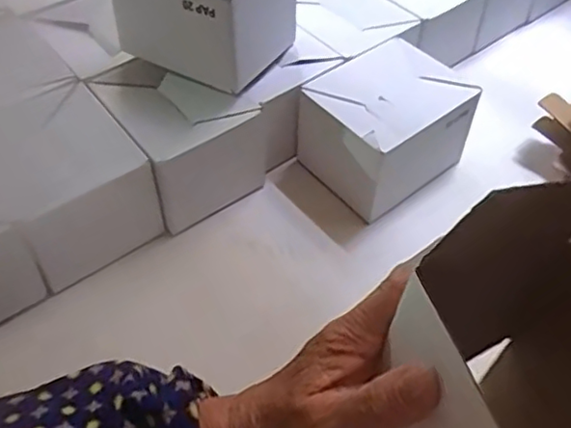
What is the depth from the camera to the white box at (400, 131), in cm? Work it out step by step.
Opposite edges: (311, 173), (454, 72)
Real span across the line of sight ≈ 14.4 cm
Apparent span = sqrt((454 - 311)^2 + (173 - 72)^2) = 175 px
Focal length ≈ 610 px
Distance from the camera = focal length * real span / apparent span = 610 * 14.4 / 175 = 50.2 cm
